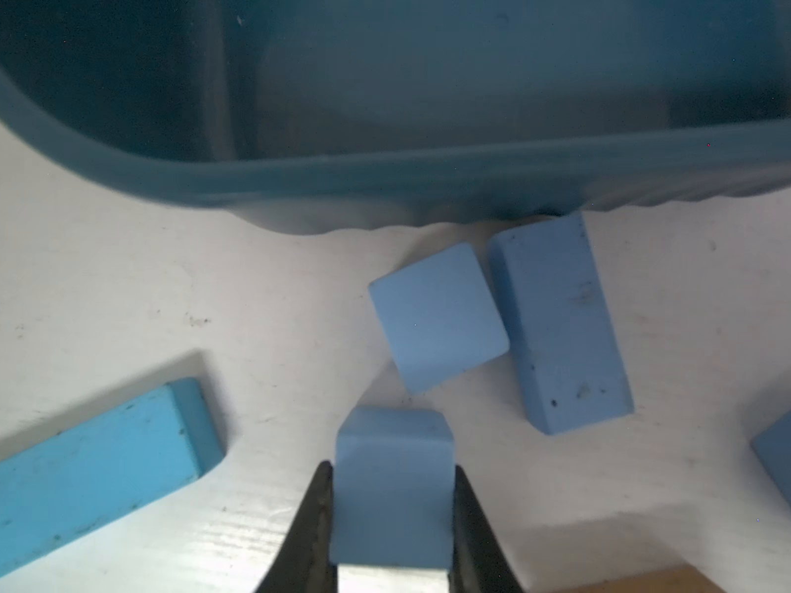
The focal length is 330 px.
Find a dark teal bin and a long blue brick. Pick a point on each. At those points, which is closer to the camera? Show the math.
Dark teal bin: at (318, 116), depth ~ 11.9 cm
Long blue brick: at (2, 517), depth ~ 9.6 cm
Comparison: 9.6 < 11.9
Closer: long blue brick
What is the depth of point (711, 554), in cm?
11.1
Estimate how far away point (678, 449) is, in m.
0.114
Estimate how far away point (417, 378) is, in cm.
8.9
